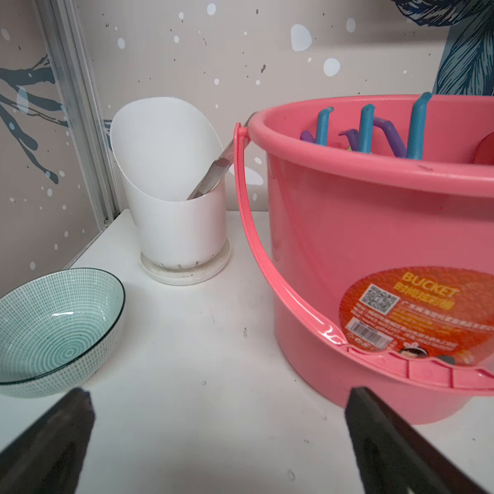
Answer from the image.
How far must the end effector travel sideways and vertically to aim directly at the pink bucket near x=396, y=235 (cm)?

Approximately 7.3 cm to the right and 3.8 cm up.

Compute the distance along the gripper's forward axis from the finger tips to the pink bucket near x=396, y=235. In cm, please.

Around 4.2 cm to go.

